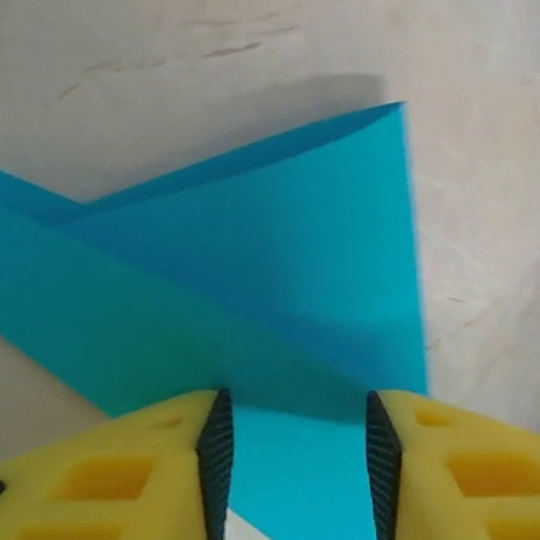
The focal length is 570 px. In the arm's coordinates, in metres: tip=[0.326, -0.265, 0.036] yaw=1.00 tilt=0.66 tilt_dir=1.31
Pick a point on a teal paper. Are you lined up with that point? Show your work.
Teal paper: pixel (252, 272)
Where the gripper would land if lowered vertically: (265, 391)
Offset right in the picture ≈ -0.001 m
Offset up in the picture ≈ 0.022 m
Picture right, in the arm's axes = (cos(yaw), sin(yaw)) = (cos(1.00), sin(1.00)) = (0.540, 0.841)
Picture up, in the arm's axes = (-sin(yaw), cos(yaw)) = (-0.841, 0.540)
Move = offset right * picture right + offset up * picture up = -0.001 * (0.540, 0.841) + 0.022 * (-0.841, 0.540) = (-0.019, 0.011) m
New position = tip + move = (0.326, -0.265) + (-0.019, 0.011) = (0.307, -0.254) m
Length of the move = sqrt((-0.019)^2 + 0.011^2) = 0.022 m
Lined up (within 0.02 m)? 0.022 >= 0.02, so no
